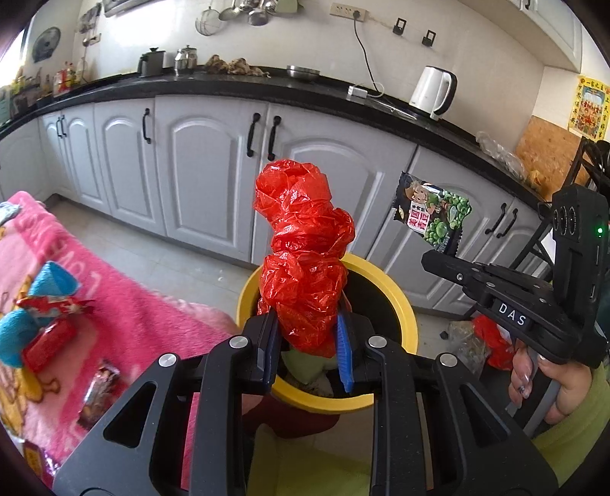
depth of point column 248, row 138
Give it in mm. A rough figure will do. roughly 567 mm
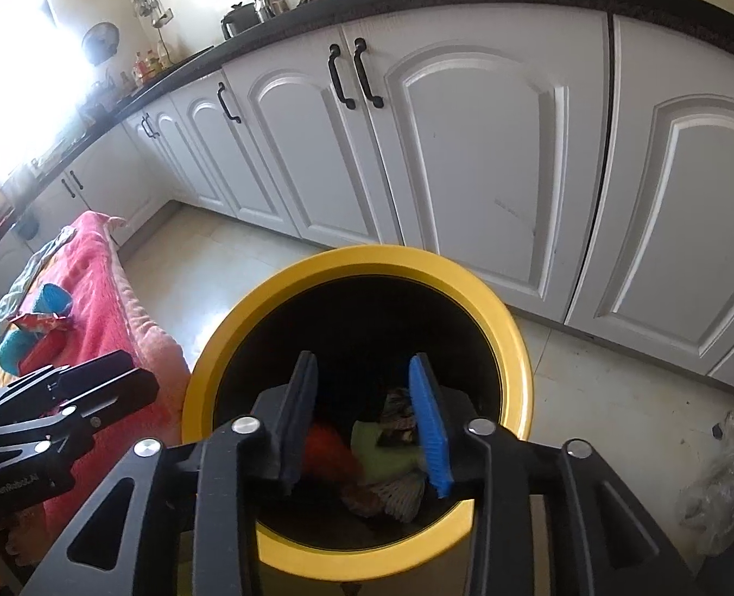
depth of point column 468, row 180
Give it in mm. A rough figure will do. roughly 514 mm
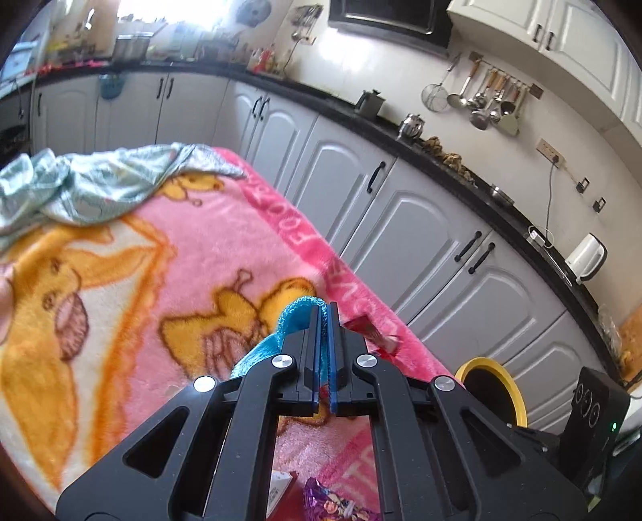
depth of point column 374, row 81
Give it in mm. A rough figure will do. roughly 1227 mm
